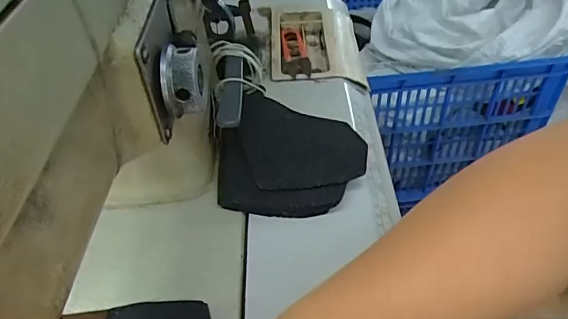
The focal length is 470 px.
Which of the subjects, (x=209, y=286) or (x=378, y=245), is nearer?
(x=378, y=245)

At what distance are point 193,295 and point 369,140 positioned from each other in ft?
0.699

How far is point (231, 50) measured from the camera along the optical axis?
437mm

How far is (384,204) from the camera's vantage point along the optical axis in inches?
14.81

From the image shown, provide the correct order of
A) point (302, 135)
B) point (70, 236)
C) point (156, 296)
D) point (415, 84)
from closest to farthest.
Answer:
point (70, 236) < point (156, 296) < point (302, 135) < point (415, 84)

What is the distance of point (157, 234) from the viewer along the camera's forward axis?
0.355 metres

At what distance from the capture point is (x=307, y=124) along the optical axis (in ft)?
1.335

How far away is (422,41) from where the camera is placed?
2.536 feet

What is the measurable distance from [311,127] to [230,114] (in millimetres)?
76

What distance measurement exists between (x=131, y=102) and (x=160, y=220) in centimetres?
15.6

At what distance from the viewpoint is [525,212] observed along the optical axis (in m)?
0.246

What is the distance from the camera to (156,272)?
332 mm

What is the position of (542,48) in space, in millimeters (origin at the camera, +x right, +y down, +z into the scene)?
(394, -169, 710)

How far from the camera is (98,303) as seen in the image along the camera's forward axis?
0.315 metres

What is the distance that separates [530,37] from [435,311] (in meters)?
0.622

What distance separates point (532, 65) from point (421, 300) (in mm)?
612

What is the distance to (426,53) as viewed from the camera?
77.6 cm

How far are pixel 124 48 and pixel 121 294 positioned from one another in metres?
0.183

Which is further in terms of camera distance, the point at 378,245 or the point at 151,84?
the point at 378,245

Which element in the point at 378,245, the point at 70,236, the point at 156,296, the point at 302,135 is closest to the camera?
the point at 70,236

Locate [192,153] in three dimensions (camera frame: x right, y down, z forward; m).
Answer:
(-0.072, -0.005, 0.364)

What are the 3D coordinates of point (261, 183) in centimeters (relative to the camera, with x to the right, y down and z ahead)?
(-1.7, 1.8, 36.2)

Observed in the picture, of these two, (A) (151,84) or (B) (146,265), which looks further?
(B) (146,265)
